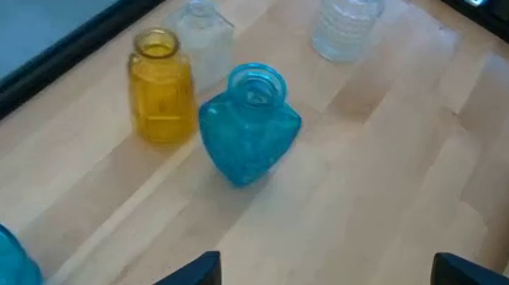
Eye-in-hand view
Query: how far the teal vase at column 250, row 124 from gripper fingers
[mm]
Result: Around 228 millimetres
